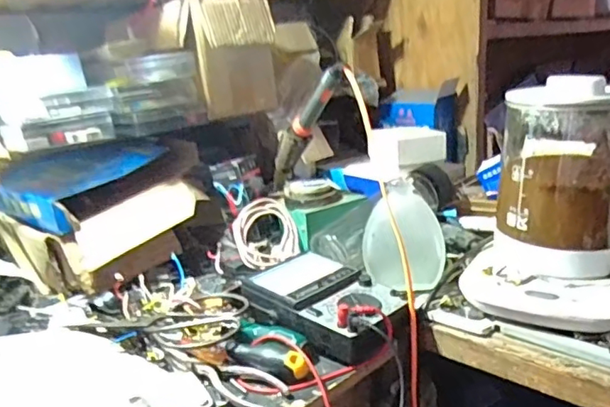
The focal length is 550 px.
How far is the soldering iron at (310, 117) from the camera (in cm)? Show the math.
Edge pixels: (340, 63), (273, 183)
Real span parallel to the image plane: about 18.5 cm
Span in pixels = sqrt((340 - 273)^2 + (183 - 63)^2) = 137 px
Distance = focal length * real span / span in pixels = 550 * 18.5 / 137 = 74.3 cm
